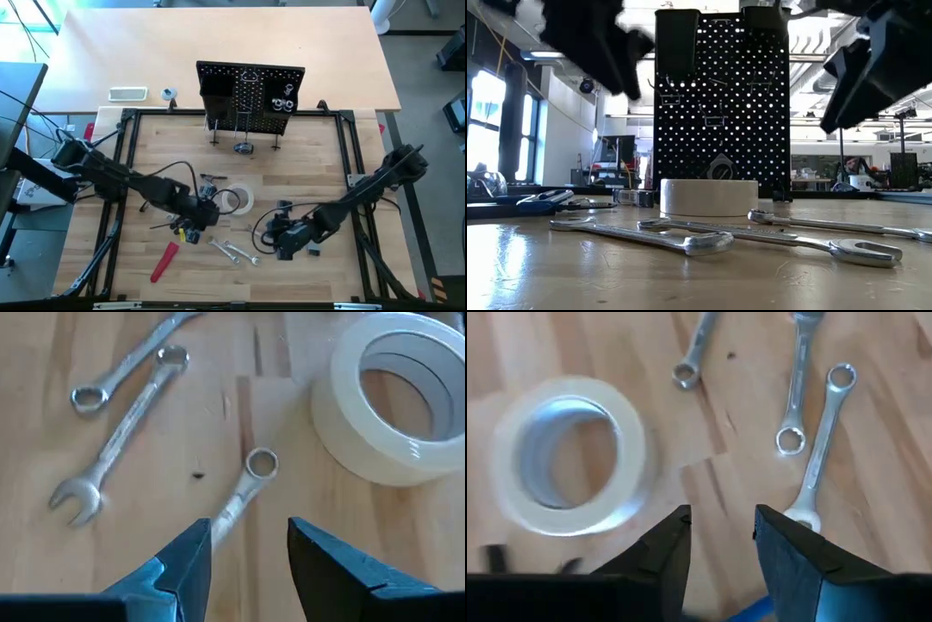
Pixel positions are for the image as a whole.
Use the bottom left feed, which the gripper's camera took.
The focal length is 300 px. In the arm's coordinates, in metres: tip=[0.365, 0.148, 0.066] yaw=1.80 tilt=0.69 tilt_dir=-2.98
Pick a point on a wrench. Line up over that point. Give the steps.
Wrench: at (242, 492)
Going straight down, the gripper lands at: (233, 550)
Error right in the image ~ 0.005 m
Error up in the image ~ 0.036 m
Image right, in the arm's axes = (cos(yaw), sin(yaw)) = (cos(1.80), sin(1.80)) = (-0.227, 0.974)
Image up, in the arm's axes = (-sin(yaw), cos(yaw)) = (-0.974, -0.227)
Move = error right * image right + error up * image up = 0.005 * (-0.227, 0.974) + 0.036 * (-0.974, -0.227) = (-0.036, -0.003) m
Target = tip + move = (0.365, 0.148) + (-0.036, -0.003) = (0.329, 0.145) m
Length of the move = sqrt((-0.036)**2 + (-0.003)**2) = 0.036 m
Already lined up (within 0.02 m)? 0.036 >= 0.02, so no
